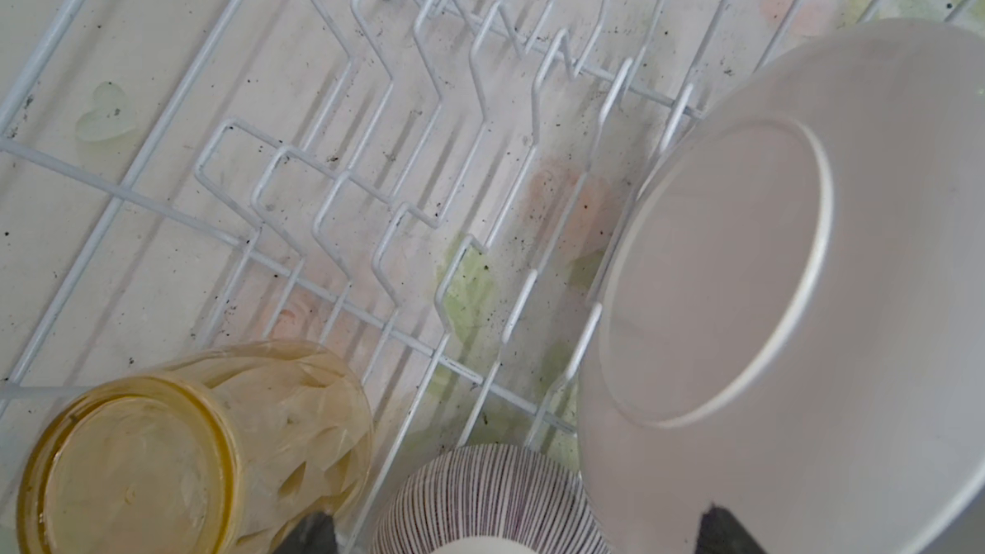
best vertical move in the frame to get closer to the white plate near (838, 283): up
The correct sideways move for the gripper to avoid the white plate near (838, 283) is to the left.
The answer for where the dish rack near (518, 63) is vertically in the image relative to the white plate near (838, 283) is up.
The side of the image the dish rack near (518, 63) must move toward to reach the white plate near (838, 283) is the right.
